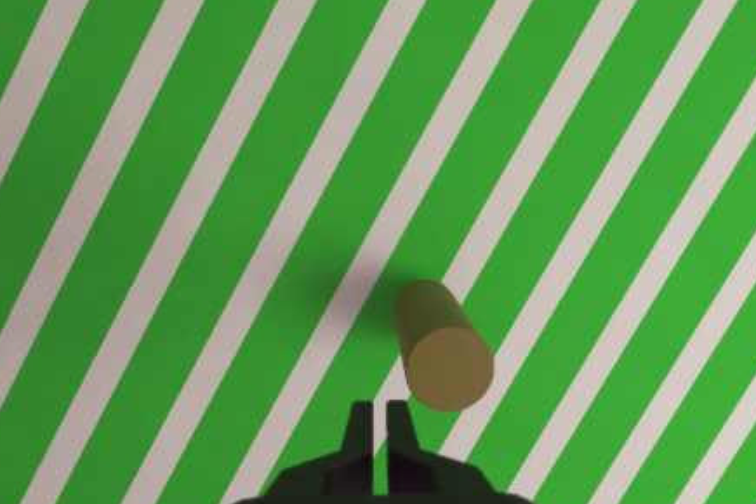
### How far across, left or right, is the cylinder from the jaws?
Roughly 0.8 inches to the right.

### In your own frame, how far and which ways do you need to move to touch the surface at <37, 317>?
The fingertips need to go 6.3 inches to the left, 0.2 inches up and 3.5 inches forward.

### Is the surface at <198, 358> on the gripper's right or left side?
Left, I think.

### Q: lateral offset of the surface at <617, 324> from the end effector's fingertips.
Probably 4.8 inches to the right.

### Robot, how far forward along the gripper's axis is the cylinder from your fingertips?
Around 1.2 inches forward.

